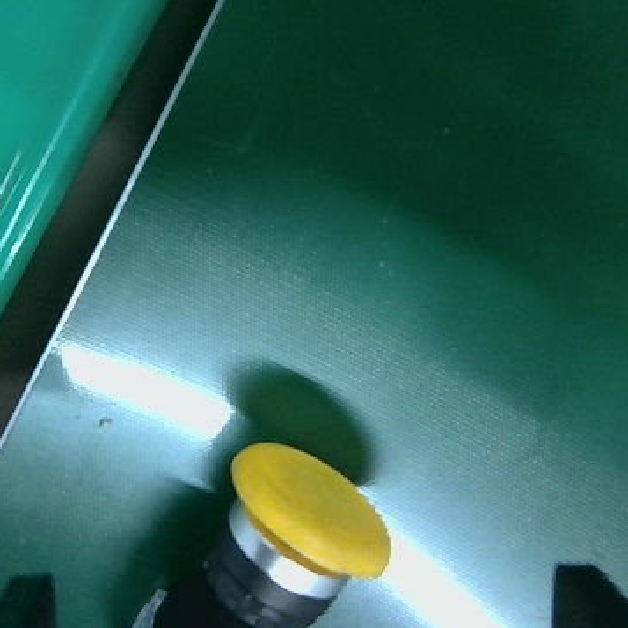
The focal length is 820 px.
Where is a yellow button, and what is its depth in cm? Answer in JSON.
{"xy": [298, 500], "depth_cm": 17.2}
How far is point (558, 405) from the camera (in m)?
0.180
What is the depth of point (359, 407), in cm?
18.4
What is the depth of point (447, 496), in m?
0.188
